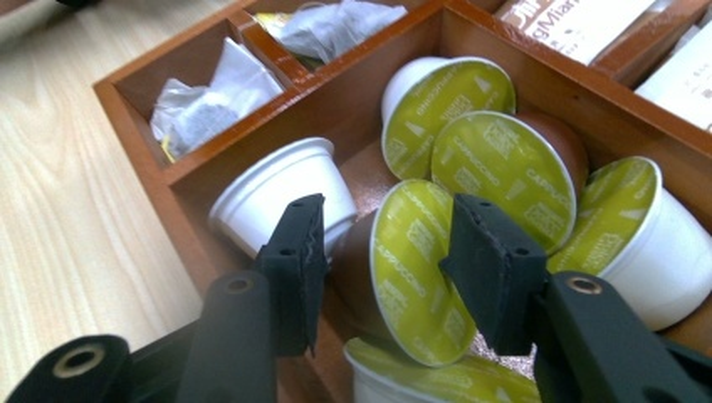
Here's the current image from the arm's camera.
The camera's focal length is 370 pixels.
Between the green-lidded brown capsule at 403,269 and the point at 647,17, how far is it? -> Estimated: 0.122 m.
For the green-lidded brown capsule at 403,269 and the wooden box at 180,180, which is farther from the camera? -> The wooden box, it's more distant.
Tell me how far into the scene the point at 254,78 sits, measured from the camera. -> Around 0.143 m.
